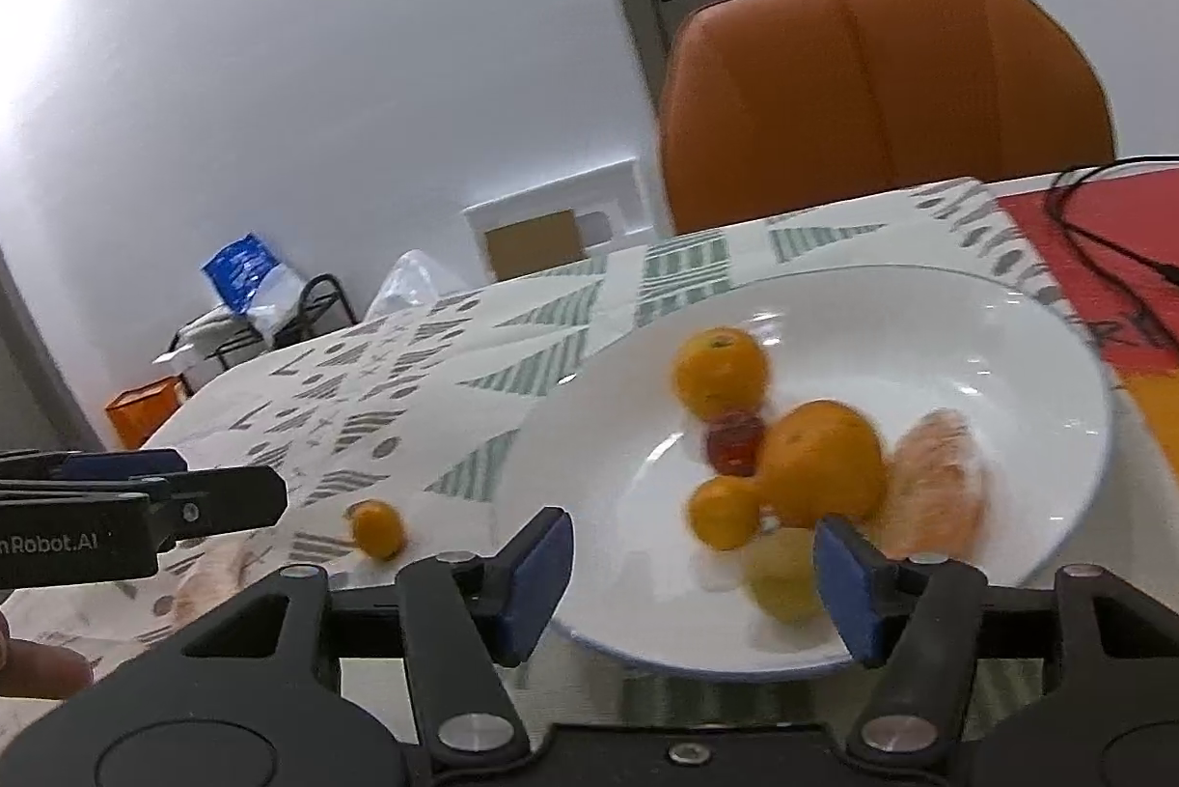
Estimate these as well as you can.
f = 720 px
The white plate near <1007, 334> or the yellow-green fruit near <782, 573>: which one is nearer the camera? yellow-green fruit
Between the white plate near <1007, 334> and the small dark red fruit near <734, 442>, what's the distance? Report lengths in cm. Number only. 11
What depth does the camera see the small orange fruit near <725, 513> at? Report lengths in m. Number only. 0.22
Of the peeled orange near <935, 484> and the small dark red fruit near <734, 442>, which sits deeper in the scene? small dark red fruit
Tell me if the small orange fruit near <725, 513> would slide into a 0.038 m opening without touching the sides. yes
